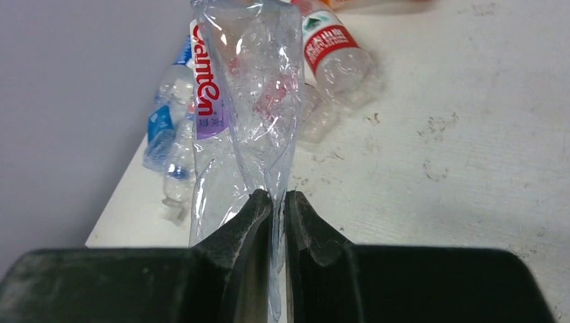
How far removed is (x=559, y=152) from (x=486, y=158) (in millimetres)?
46

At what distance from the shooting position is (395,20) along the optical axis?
0.379 metres

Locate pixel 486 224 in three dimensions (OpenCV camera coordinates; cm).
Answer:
(15.8, 5.0, 23.4)

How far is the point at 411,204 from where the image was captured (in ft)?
0.897

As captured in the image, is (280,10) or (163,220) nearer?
(280,10)

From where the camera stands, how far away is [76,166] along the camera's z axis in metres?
0.613

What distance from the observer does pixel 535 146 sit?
23.7 centimetres

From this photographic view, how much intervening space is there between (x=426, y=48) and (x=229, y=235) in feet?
1.108

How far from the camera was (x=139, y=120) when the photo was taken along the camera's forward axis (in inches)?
27.13

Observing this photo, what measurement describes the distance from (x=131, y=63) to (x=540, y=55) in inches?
27.48

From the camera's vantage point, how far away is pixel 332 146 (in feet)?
1.164

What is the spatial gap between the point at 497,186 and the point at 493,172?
12 millimetres

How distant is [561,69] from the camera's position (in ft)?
0.816

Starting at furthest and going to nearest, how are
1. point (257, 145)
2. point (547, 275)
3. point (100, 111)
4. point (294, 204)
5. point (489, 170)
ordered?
1. point (100, 111)
2. point (489, 170)
3. point (547, 275)
4. point (257, 145)
5. point (294, 204)

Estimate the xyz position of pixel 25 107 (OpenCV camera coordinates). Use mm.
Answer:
(-471, -98, 539)

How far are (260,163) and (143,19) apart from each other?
67.4 cm

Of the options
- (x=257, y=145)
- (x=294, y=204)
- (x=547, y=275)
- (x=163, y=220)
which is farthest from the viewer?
(x=163, y=220)

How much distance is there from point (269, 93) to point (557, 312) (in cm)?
22.9

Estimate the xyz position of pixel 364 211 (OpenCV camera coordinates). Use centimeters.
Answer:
(7.9, 5.0, 29.7)

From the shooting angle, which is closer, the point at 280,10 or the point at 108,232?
the point at 280,10

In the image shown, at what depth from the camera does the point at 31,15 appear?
1.713 ft

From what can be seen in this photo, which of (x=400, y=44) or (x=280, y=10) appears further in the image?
(x=400, y=44)

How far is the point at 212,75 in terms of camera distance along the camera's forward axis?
0.450 ft
